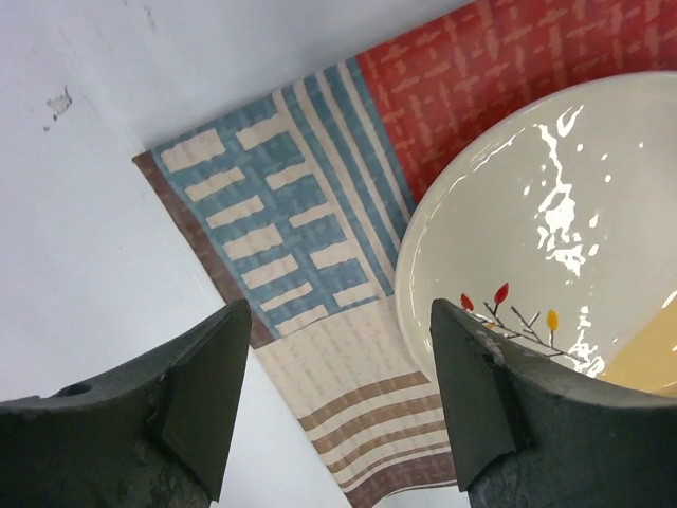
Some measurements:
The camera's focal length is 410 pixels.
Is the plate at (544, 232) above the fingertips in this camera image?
yes
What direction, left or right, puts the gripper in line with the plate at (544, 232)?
right
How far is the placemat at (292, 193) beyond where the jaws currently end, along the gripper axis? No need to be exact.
9cm
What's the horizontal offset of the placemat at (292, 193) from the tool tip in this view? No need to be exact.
left by 3cm
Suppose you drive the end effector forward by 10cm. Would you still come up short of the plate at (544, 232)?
no
